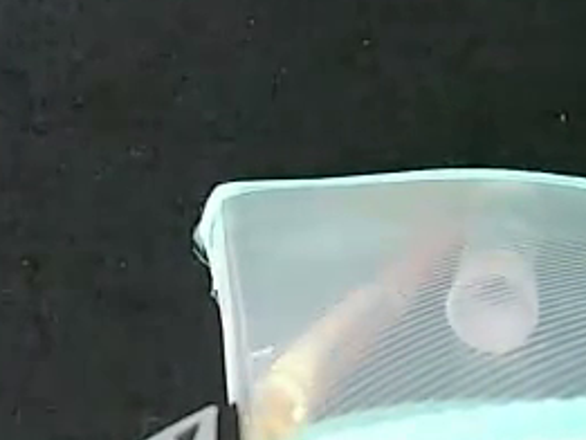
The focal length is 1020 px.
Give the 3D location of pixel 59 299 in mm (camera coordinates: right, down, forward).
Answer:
(-66, 23, 287)

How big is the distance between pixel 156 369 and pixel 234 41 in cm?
9.7

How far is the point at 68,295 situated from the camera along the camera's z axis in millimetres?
288

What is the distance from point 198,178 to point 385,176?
0.178 feet

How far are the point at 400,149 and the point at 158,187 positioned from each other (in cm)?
7.2

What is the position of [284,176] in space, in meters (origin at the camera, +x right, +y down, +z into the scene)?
(-0.003, -0.013, 0.297)

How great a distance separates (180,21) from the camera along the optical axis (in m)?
0.30

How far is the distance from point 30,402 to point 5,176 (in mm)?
64

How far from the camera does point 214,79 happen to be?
0.30 meters

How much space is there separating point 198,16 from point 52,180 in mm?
63

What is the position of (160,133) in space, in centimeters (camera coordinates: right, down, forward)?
(-3.8, -2.5, 29.5)

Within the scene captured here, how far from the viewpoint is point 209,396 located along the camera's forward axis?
28.9 centimetres

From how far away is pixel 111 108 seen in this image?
0.29 meters

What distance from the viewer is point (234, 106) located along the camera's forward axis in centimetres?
29.7

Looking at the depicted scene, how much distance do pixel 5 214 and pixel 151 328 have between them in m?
0.05

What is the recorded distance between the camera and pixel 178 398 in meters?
0.29

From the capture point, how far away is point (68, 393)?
0.28 meters

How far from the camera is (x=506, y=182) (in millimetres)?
294
